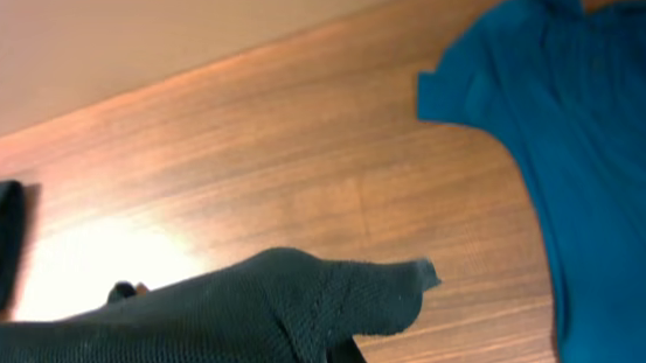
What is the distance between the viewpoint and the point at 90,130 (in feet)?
2.190

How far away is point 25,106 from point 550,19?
0.867 metres

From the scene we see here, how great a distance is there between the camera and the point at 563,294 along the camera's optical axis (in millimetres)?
449

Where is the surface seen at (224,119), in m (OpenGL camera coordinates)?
(-0.163, 0.103, -0.623)

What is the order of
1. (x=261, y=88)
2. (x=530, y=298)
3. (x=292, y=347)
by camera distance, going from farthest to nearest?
(x=261, y=88) > (x=530, y=298) > (x=292, y=347)

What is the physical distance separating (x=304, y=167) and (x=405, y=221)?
0.167 meters

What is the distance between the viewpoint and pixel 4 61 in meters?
0.550

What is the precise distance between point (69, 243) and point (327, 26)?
0.559 m

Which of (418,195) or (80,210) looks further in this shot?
(80,210)

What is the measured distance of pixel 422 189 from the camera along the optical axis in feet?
1.723

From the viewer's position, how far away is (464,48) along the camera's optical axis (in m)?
0.575

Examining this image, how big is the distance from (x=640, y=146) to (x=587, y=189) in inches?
3.50

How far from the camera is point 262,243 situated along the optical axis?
1.766 feet

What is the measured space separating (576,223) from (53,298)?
745mm

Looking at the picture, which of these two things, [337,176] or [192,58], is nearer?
[337,176]

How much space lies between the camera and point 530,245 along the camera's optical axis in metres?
0.477

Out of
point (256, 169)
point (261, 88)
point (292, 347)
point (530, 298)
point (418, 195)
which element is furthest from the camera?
point (261, 88)

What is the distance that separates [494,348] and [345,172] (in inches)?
11.38

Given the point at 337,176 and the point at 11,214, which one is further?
the point at 11,214

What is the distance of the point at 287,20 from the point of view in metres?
0.621

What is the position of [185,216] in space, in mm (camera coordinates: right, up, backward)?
(-212, -54, -575)

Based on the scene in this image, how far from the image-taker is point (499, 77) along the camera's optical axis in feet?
1.799

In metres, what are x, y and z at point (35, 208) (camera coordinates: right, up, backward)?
(-0.495, -0.046, -0.631)
